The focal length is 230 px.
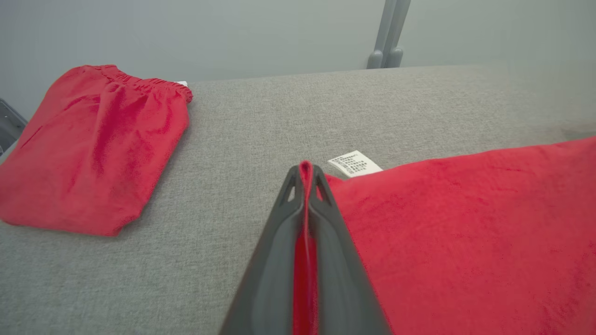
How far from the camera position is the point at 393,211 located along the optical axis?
0.145 m

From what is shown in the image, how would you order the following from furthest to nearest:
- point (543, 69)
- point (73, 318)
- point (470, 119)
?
point (543, 69)
point (470, 119)
point (73, 318)

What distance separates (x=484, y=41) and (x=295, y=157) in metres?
0.743

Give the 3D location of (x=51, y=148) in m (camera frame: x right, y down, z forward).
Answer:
(-0.183, -0.009, 0.160)

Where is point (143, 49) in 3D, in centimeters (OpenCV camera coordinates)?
(-31.8, -22.9, 45.7)

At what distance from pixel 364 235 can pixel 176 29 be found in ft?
1.697

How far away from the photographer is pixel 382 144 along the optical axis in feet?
0.669

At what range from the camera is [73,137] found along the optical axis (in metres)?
0.167

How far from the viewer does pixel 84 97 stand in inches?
8.13

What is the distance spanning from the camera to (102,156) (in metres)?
0.156

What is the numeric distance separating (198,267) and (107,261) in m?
0.061

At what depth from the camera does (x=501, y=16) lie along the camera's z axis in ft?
1.835

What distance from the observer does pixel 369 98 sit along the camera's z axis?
25.4 centimetres

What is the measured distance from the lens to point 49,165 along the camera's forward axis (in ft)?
0.492

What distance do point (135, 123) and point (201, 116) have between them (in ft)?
0.186

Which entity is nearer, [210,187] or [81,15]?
[210,187]

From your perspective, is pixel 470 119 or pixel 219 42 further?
pixel 219 42

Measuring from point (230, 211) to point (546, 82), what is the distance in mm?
416

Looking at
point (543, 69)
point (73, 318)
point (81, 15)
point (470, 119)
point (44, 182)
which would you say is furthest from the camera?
point (81, 15)

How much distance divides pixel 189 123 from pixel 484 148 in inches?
10.84

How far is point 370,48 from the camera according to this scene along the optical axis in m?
0.557

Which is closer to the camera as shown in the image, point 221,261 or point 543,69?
point 221,261

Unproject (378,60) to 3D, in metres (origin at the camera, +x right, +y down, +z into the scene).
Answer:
(0.210, -0.259, 0.583)
